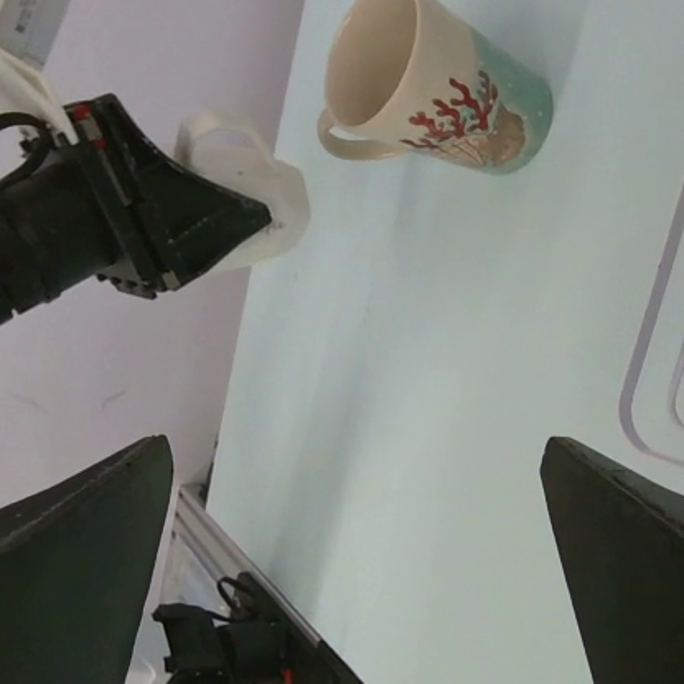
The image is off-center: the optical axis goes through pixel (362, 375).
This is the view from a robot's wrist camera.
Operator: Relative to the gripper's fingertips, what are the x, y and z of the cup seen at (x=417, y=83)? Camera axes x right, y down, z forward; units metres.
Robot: (0.033, -0.183, 0.217)
